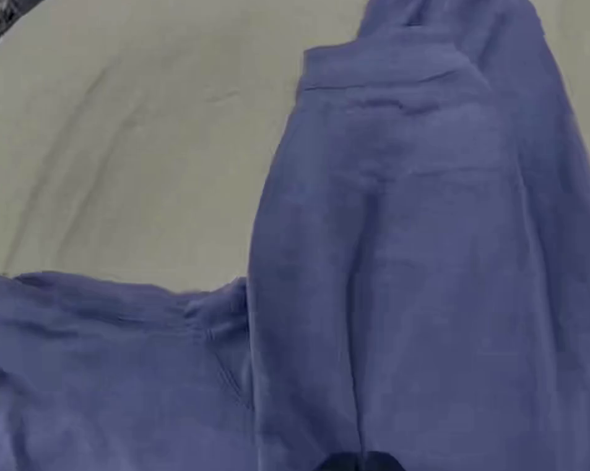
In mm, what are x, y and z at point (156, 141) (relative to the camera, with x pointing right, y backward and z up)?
(-83, -201, 58)

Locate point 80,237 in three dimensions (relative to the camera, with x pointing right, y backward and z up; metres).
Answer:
(-0.131, -0.193, 0.005)

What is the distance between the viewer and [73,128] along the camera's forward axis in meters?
0.246

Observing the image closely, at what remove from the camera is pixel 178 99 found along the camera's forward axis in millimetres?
214

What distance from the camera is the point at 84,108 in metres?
0.255

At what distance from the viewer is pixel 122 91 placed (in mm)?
245

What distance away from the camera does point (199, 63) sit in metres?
0.228

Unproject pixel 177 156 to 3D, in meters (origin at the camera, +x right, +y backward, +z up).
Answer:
(-0.067, -0.194, 0.046)

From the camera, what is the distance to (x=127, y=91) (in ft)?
0.792

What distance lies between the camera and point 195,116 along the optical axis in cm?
20.1

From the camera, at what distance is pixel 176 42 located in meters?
0.256

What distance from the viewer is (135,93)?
236 mm
